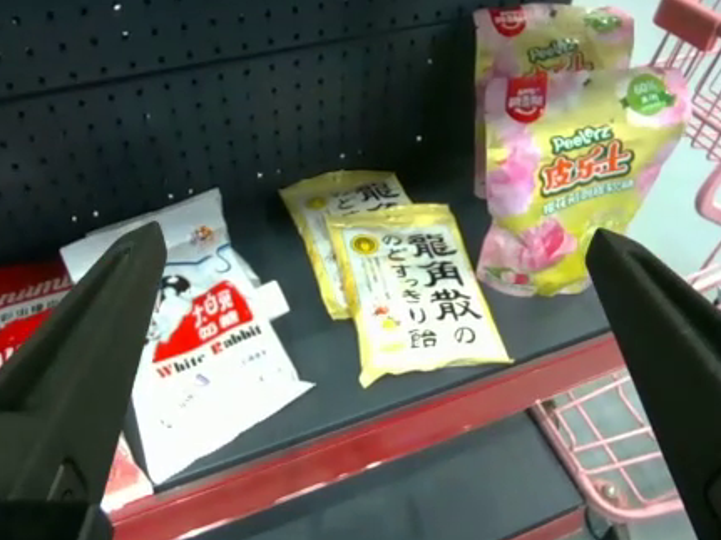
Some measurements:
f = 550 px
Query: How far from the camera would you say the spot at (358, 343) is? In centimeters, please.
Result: roughly 48.0 cm
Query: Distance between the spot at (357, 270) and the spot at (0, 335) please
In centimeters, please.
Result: roughly 29.7 cm
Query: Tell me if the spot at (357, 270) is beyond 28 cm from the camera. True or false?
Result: true
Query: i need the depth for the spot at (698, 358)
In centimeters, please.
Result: roughly 9.0 cm
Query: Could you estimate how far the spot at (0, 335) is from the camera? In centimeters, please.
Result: roughly 42.2 cm
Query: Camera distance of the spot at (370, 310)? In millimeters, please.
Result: roughly 476 mm
